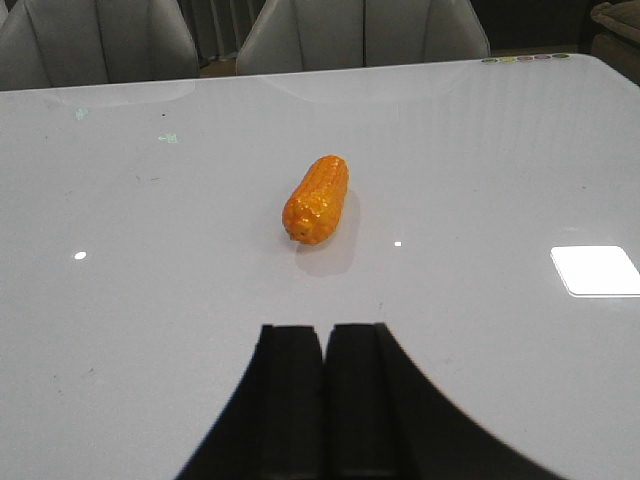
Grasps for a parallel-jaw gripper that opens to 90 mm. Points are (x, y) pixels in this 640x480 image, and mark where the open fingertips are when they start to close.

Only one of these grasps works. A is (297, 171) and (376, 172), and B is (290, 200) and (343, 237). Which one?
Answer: B

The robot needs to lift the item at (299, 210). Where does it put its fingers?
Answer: [[281, 204], [368, 210]]

